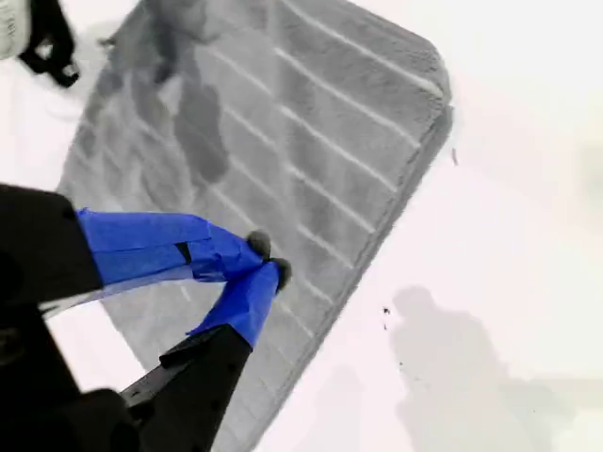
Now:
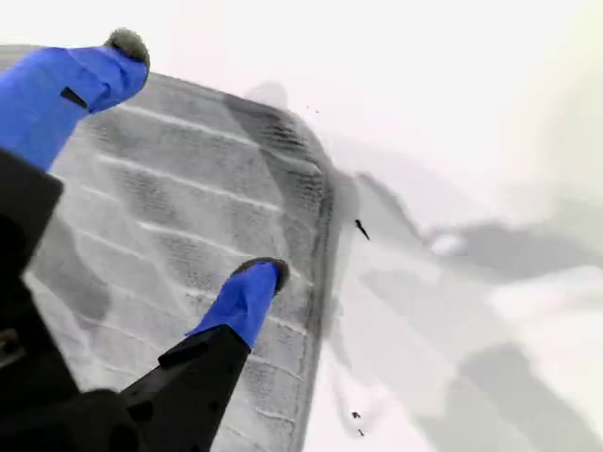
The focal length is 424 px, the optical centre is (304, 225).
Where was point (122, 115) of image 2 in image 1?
[298, 35]
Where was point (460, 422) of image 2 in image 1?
[470, 348]
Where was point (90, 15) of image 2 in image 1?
out of view
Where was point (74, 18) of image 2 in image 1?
out of view
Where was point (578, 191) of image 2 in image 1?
out of view
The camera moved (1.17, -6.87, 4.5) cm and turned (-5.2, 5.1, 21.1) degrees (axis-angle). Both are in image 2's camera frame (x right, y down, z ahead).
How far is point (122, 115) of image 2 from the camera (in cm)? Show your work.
Same point in image 1: (298, 35)
Lens distortion: small
Without the rotation = (298, 35) rotated by (5.2, -5.1, -21.1) degrees = (180, 8)
Parallax in y = 8 − 115 = -107 px
Pixels from centre = 8 − 225 = -217 px
Depth = (focal length × move down − pixels from centre × move ahead) ÷ parallax = (424 × (-6.87) − (-217) × 4.5) ÷ (-107) = (-2912.88 − (-976.5)) ÷ (-107) = -1936.38 ÷ (-107) = 18.1 cm
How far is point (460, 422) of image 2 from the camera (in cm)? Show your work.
Same point in image 1: (470, 348)
Lens distortion: small
Without the rotation = (470, 348) rotated by (5.2, -5.1, -21.1) degrees = (451, 247)
Parallax in y = 247 − 422 = -175 px
Pixels from centre = 247 − 225 = 22 px
Depth = (focal length × move down − pixels from centre × move ahead) ÷ parallax = (424 × (-6.87) − 22 × 4.5) ÷ (-175) = (-2912.88 − 99) ÷ (-175) = -3011.88 ÷ (-175) = 17.2 cm
